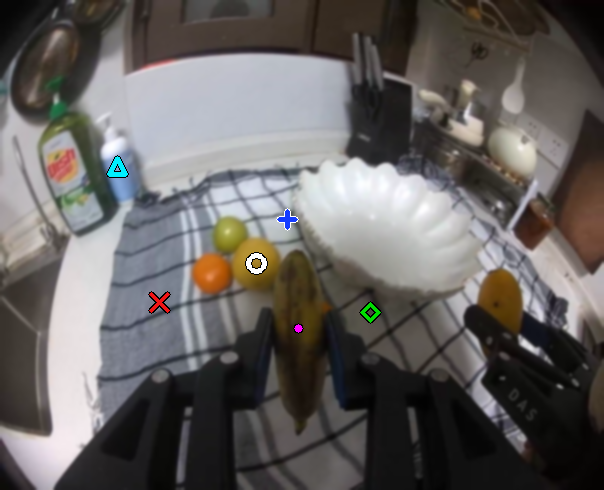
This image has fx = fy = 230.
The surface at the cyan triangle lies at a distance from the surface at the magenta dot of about 416 mm.
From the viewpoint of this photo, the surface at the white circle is 234 mm away.
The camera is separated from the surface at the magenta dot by 99 mm.
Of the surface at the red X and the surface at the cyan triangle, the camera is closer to the surface at the red X.
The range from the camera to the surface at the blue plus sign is 356 mm.
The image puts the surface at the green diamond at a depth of 255 mm.
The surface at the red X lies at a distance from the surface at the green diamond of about 249 mm.
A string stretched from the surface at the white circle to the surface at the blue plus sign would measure 139 mm.
